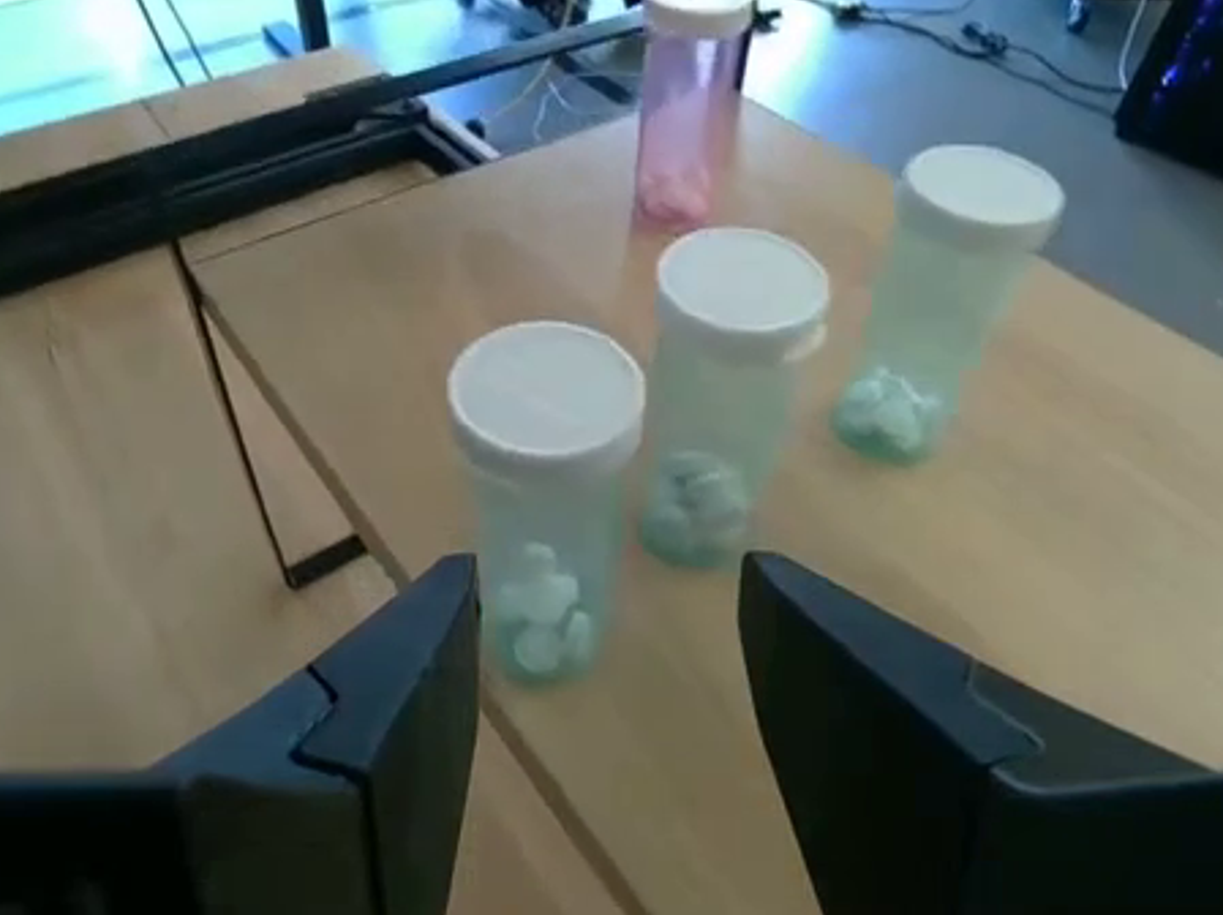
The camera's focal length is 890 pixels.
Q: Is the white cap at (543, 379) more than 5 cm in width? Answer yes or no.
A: no
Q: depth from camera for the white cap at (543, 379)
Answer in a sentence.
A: The distance from the camera to the white cap at (543, 379) is 12.0 cm.
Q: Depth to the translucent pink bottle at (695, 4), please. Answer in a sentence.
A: The translucent pink bottle at (695, 4) lies at roughly 20.8 cm from the camera.
